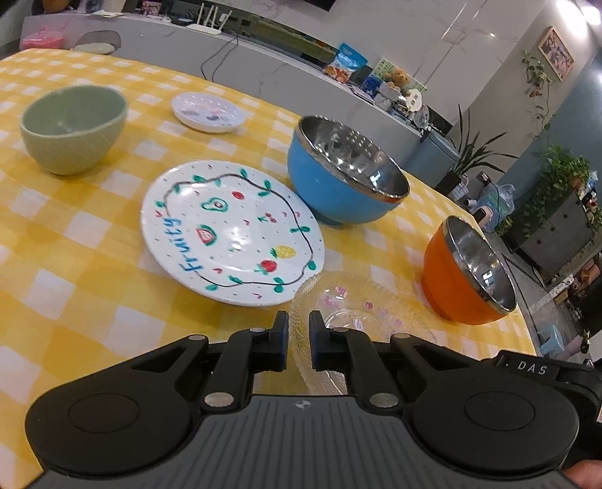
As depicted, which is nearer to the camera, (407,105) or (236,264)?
(236,264)

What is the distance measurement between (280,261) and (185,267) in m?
0.073

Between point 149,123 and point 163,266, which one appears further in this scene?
point 149,123

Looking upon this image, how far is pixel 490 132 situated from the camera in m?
1.652

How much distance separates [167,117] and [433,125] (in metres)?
1.854

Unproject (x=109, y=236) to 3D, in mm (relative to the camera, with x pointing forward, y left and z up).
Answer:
(159, 131, 10)

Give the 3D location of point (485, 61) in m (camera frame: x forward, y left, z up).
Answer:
(1.281, -1.251, 1.288)

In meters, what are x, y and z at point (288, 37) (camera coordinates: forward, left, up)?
(1.339, 0.081, 1.283)

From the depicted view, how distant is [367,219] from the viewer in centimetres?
25.6

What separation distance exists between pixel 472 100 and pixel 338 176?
202.5 centimetres

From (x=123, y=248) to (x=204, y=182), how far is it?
92 millimetres

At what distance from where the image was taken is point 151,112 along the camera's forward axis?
267 mm

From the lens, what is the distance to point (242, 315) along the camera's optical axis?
17.5 centimetres

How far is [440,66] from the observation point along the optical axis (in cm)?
138.3

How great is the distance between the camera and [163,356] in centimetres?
7.7

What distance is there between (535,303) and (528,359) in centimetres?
257.1

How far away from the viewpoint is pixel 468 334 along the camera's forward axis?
283 millimetres

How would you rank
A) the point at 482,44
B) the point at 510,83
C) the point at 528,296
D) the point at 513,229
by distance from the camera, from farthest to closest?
the point at 513,229 → the point at 528,296 → the point at 510,83 → the point at 482,44

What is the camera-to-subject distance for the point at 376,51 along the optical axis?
4.512 ft

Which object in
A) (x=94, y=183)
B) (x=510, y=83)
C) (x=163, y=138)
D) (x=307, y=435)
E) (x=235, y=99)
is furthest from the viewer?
(x=510, y=83)

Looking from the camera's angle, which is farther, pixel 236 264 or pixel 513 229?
pixel 513 229

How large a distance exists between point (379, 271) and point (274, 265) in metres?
0.117

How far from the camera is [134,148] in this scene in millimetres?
220
